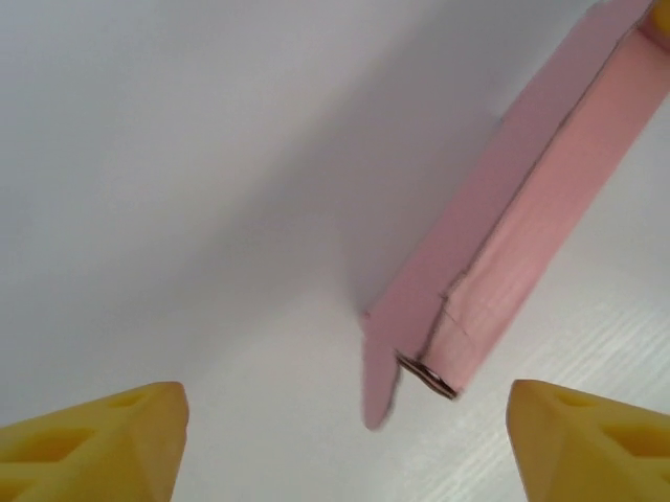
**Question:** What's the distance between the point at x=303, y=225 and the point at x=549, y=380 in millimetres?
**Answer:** 173mm

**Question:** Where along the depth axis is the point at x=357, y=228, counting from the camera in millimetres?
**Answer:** 254mm

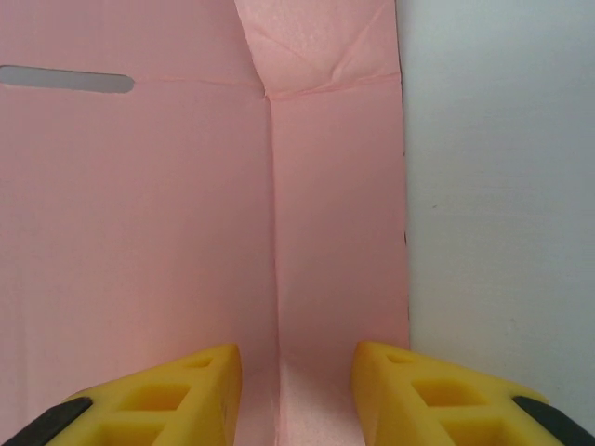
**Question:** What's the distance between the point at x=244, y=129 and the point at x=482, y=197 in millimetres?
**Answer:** 62mm

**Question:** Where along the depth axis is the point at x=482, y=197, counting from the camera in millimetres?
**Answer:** 80mm

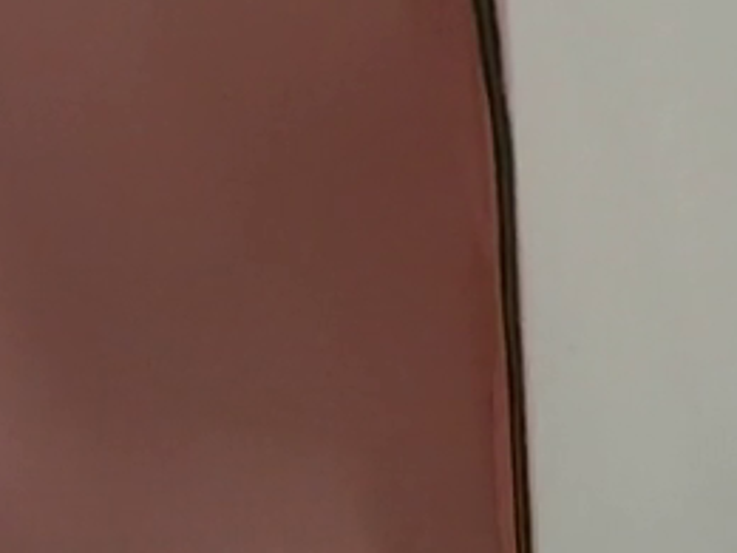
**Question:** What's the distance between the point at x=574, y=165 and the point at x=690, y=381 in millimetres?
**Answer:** 101mm

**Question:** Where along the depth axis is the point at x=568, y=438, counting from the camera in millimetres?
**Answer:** 315mm

